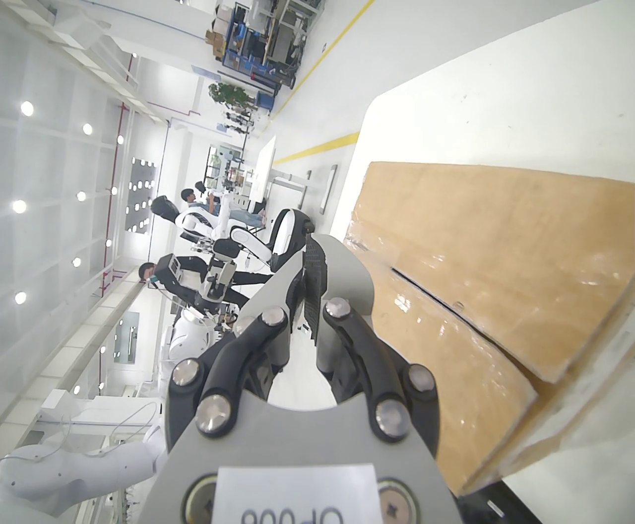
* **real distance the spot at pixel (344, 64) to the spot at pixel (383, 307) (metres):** 2.99
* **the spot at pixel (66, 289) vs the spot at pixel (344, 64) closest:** spot at pixel (344, 64)
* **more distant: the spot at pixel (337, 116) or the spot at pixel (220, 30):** spot at pixel (220, 30)
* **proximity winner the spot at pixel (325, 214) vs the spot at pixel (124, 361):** spot at pixel (325, 214)
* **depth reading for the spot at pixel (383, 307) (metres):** 0.27
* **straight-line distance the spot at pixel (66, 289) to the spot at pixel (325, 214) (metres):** 6.30
